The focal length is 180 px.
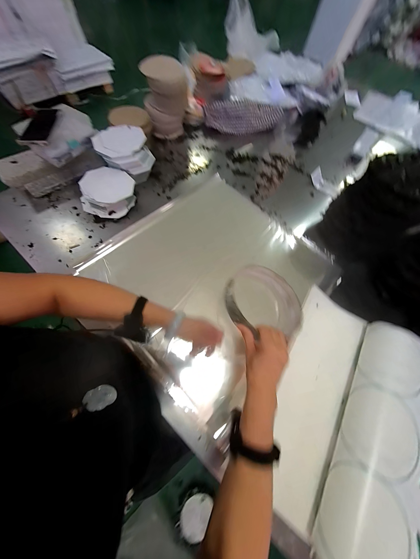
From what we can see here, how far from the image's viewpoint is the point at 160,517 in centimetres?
75.3

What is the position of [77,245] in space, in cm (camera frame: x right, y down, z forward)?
(-41.4, -10.5, 56.5)

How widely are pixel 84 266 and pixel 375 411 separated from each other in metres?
0.788

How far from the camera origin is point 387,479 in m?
0.344

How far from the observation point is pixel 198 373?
473 millimetres

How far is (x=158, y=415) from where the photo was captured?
419mm

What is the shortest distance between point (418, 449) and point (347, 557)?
0.238 metres

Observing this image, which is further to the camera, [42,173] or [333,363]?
[42,173]

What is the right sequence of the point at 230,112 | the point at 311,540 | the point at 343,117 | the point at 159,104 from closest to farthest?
the point at 311,540, the point at 159,104, the point at 230,112, the point at 343,117

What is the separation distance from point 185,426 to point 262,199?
2.491 ft

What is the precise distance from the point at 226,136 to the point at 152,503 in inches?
65.98

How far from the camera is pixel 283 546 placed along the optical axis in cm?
35.6

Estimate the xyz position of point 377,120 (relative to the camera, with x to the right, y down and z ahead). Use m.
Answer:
(0.937, -0.890, 1.011)

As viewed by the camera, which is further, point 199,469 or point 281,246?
point 199,469

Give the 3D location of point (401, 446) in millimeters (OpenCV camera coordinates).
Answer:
(385, 336, 364)

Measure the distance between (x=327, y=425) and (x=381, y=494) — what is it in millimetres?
115

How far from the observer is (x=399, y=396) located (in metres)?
0.397

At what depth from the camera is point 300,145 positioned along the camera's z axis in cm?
87.0

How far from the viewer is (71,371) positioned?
407mm

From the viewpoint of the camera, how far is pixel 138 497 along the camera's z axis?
39.5 centimetres

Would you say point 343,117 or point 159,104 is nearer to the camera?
point 159,104

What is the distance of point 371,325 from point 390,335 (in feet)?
0.144

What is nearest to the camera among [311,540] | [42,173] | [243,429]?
[243,429]
